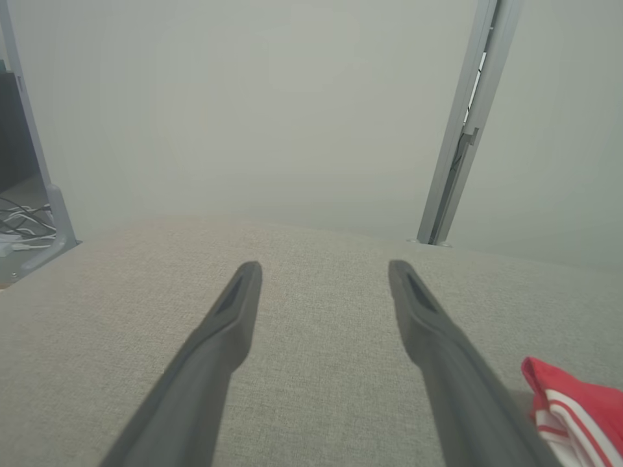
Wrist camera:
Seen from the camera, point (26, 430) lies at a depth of 18.2 centimetres.
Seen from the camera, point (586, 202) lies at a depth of 61.9 centimetres.
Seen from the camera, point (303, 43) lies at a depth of 59.7 centimetres.
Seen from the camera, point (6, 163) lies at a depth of 132.2 centimetres.
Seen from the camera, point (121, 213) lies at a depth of 82.0 centimetres.
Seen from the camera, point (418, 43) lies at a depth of 56.8 centimetres.
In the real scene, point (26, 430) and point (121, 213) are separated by 72.8 centimetres, point to point.
